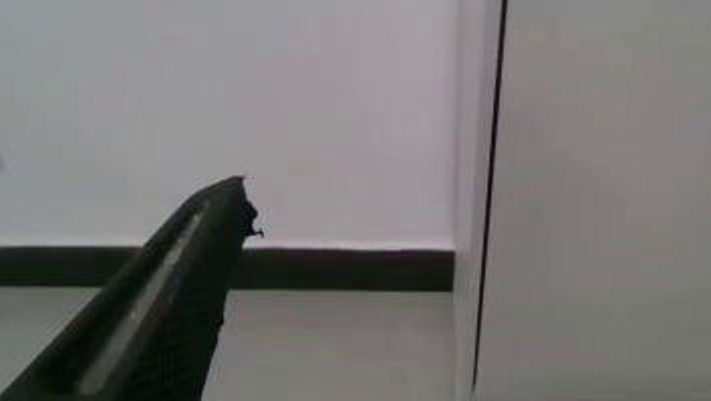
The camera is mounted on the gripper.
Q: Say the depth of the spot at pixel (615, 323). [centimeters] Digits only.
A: 54.6
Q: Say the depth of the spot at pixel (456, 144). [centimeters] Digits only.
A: 77.6
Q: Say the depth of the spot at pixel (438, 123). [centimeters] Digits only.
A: 76.4
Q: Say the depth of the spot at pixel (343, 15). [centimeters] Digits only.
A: 70.1
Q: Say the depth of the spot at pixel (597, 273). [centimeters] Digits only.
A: 51.0
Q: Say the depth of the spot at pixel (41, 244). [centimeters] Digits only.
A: 91.8
